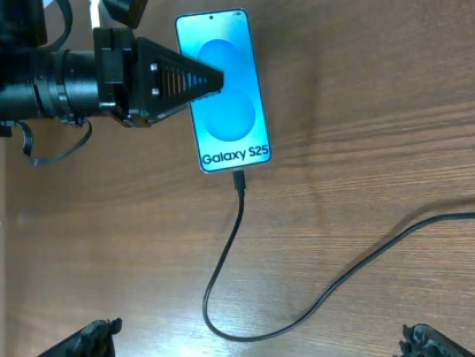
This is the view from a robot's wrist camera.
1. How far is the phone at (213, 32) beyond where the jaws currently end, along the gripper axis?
31.0 centimeters
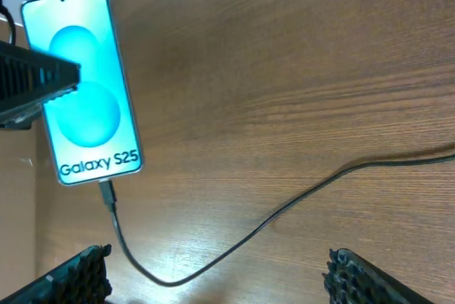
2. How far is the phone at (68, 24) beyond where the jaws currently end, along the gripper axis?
16.9 centimeters
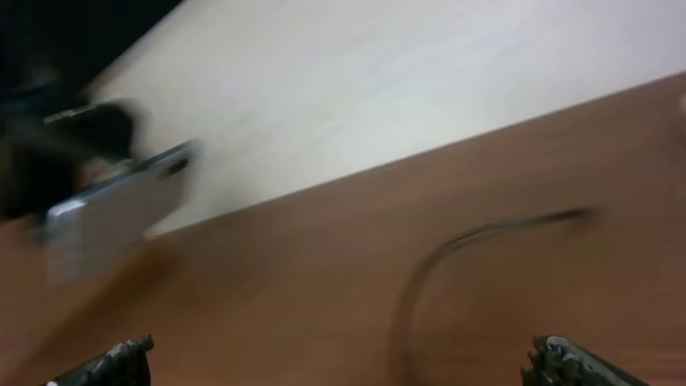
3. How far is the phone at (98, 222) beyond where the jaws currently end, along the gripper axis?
18.5 centimeters
